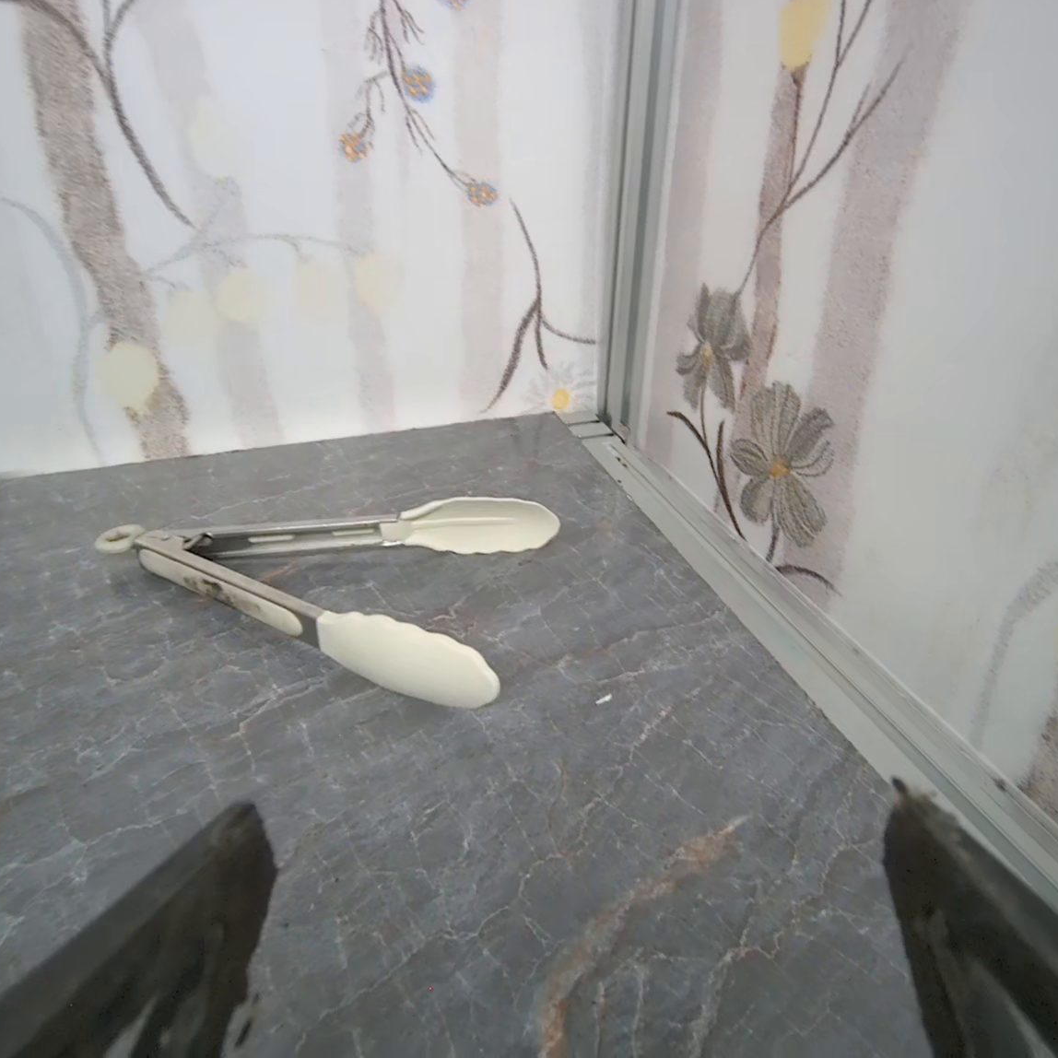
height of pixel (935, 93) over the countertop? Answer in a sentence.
It's 0.236 m up.

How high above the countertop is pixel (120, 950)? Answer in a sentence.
Its height is 0.142 m.

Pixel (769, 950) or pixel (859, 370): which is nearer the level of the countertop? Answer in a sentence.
Pixel (769, 950) is lower.

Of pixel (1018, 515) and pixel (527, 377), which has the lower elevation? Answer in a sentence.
It's pixel (527, 377).

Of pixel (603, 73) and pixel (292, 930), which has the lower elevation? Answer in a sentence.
It's pixel (292, 930).

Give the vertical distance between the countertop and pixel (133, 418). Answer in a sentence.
Its height is 0.015 m.

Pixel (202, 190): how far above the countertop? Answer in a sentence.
It's 0.164 m up.

